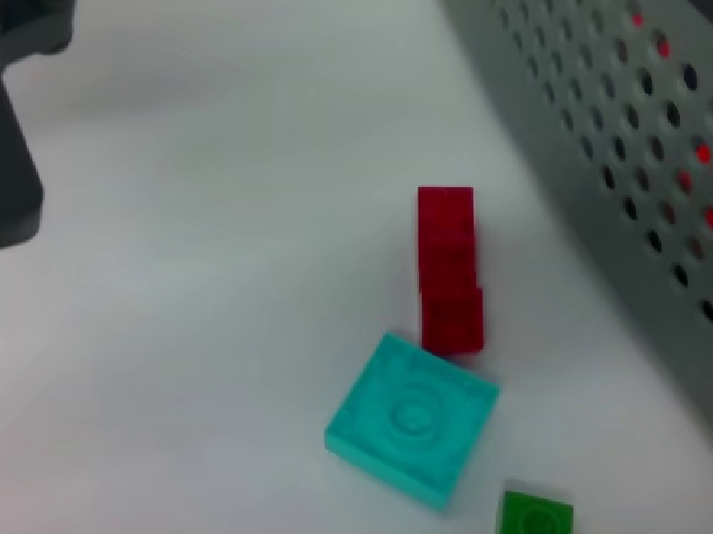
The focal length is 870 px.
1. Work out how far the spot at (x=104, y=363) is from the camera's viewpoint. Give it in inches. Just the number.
8.9
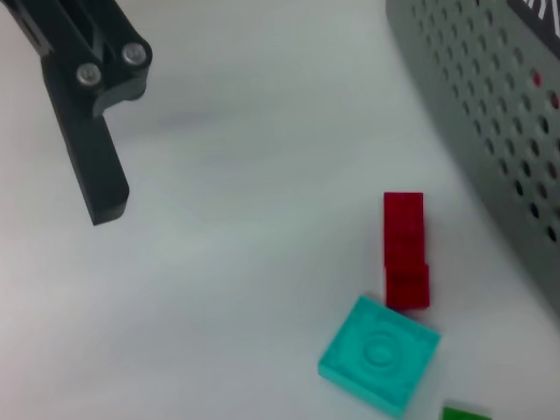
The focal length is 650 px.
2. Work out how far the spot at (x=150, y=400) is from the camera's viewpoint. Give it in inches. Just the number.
9.0
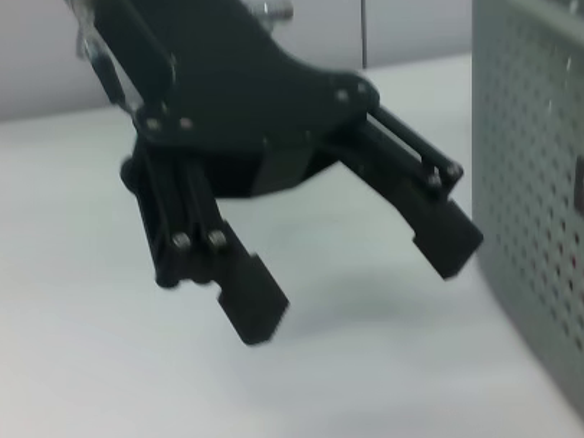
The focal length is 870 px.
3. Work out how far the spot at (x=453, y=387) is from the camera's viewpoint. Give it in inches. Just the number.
14.7
